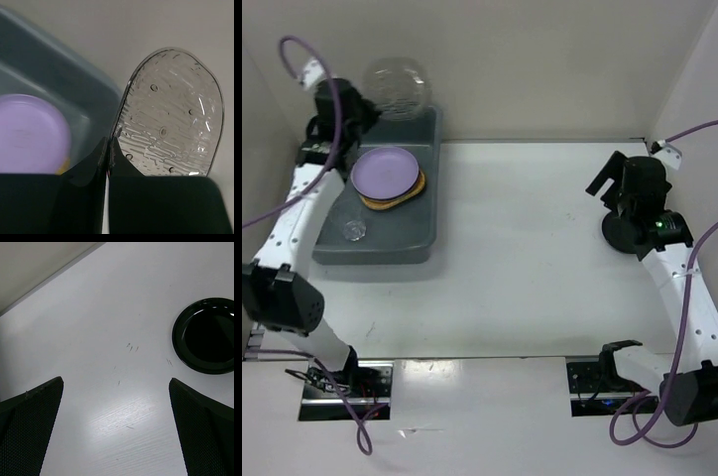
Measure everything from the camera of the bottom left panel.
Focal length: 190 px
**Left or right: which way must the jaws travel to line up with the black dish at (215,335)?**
right

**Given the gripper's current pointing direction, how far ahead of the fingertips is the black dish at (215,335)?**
approx. 18.8 cm

